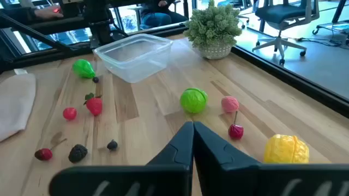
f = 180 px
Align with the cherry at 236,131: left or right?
right

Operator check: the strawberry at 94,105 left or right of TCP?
left

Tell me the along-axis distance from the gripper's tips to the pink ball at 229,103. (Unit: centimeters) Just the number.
19.9

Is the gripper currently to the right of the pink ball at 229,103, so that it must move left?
Nope

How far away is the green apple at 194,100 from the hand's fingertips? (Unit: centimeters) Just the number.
20.9

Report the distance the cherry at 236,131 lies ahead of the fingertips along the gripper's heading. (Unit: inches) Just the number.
5.5

